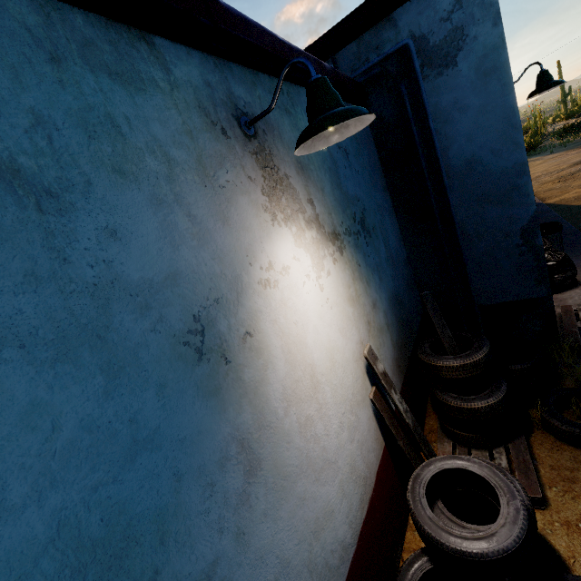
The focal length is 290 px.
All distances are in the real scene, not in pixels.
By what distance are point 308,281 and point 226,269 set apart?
75 centimetres

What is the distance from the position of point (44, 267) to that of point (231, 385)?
0.85 m

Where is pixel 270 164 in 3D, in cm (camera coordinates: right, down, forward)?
(-13, -85, 196)

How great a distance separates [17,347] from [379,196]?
155 inches

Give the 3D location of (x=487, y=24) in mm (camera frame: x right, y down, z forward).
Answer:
(2166, -2926, 3201)

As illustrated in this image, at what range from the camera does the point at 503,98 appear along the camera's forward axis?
3363mm

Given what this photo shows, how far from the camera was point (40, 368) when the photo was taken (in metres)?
0.83

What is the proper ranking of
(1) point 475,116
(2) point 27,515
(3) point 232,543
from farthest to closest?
1. (1) point 475,116
2. (3) point 232,543
3. (2) point 27,515

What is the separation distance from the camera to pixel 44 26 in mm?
996

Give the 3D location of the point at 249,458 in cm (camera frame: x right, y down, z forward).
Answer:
(-19, 79, 137)

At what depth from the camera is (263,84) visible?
6.76 feet

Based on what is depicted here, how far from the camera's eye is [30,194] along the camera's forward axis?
0.88 metres

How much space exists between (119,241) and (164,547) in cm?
109

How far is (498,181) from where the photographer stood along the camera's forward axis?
367cm

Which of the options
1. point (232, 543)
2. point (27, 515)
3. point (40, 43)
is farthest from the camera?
point (232, 543)

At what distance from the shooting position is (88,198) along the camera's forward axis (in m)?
1.01

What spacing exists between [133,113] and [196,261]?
25.8 inches

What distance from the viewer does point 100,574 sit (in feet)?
2.81

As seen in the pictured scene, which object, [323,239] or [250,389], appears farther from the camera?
[323,239]

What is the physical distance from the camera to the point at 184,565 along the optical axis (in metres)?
1.05

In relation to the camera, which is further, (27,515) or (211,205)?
(211,205)

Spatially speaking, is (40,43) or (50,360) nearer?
(50,360)

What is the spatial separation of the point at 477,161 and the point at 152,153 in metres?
4.00
